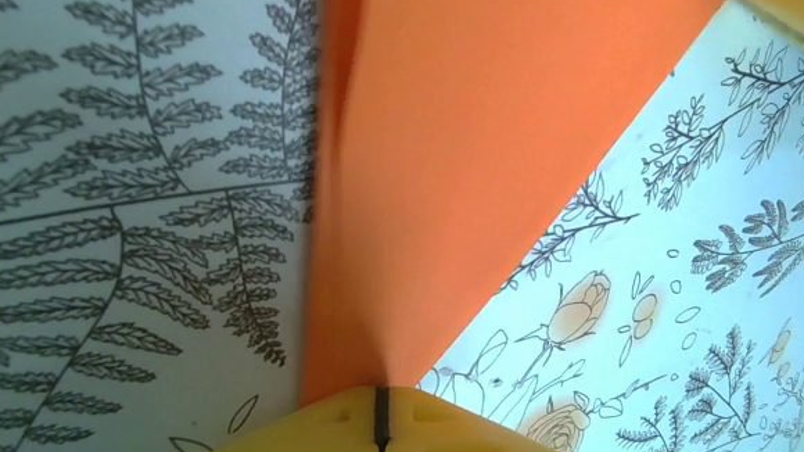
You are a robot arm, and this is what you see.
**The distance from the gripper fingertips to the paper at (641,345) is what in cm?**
Roughly 8.1 centimeters.

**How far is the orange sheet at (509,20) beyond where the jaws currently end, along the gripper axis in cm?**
Roughly 1.6 centimeters.

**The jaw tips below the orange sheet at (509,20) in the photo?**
Yes.

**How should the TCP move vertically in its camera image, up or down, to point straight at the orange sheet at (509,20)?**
Up.

